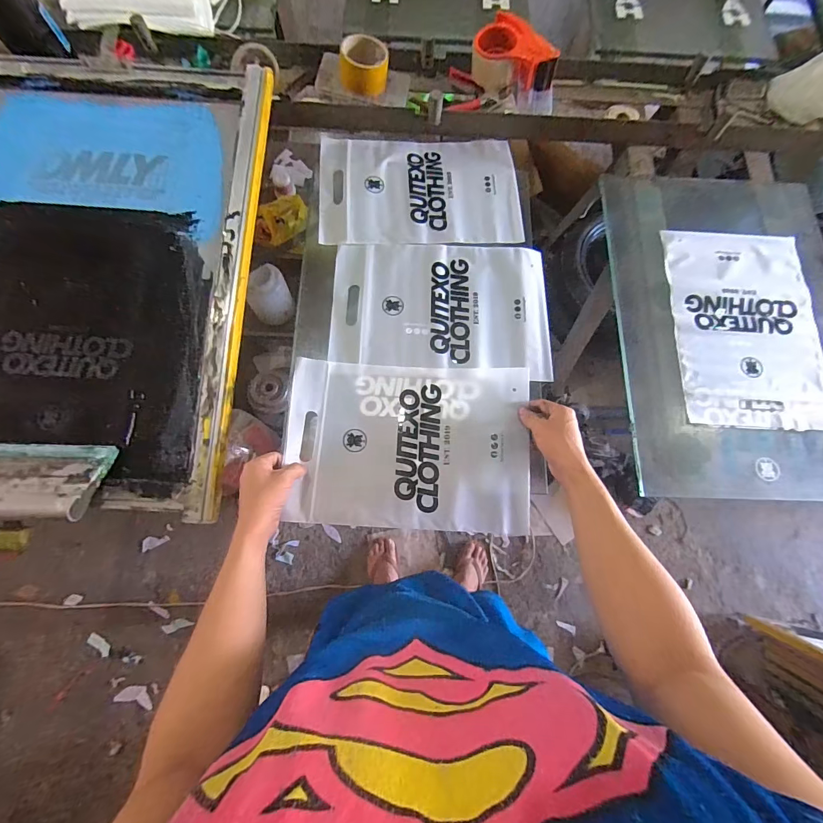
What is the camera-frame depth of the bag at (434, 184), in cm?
72.7
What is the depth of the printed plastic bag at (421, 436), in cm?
59.0
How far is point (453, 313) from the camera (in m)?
0.67
